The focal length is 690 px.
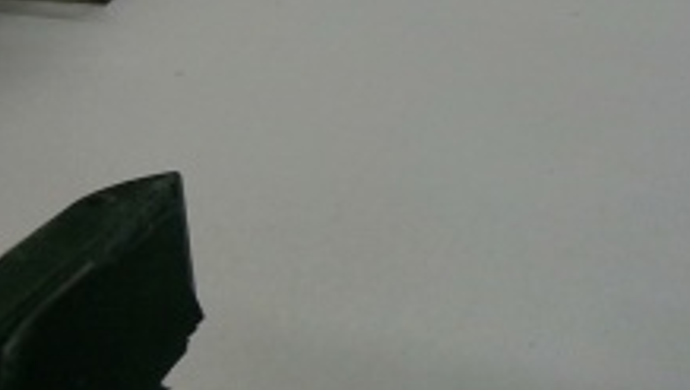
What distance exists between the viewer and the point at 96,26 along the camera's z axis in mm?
315

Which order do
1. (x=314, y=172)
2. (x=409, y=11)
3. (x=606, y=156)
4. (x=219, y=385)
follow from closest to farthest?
(x=219, y=385)
(x=606, y=156)
(x=314, y=172)
(x=409, y=11)

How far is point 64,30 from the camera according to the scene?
319 mm

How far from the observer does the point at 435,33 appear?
258mm

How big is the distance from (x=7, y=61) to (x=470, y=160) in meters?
0.21

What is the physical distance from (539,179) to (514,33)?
7.7cm

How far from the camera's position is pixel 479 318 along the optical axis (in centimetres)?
16.7

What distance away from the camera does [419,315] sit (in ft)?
0.56

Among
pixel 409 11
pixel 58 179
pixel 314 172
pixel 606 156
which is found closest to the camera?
pixel 606 156

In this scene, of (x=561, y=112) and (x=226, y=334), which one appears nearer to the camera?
(x=226, y=334)

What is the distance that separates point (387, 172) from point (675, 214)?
0.277 feet

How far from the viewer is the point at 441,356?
0.16m

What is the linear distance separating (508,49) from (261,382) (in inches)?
5.63

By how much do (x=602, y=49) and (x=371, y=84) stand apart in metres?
0.08

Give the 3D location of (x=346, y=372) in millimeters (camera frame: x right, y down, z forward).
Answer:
(1, 41, 166)

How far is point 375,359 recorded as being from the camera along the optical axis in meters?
0.17

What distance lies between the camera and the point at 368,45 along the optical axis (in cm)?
26.1

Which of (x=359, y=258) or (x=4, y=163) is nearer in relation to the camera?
(x=359, y=258)

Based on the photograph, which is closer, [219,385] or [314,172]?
[219,385]

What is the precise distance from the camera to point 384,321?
173mm

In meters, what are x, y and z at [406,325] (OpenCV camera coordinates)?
(0.016, 0.032, 0.171)

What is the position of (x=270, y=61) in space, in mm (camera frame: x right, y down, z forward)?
(-27, -51, 268)
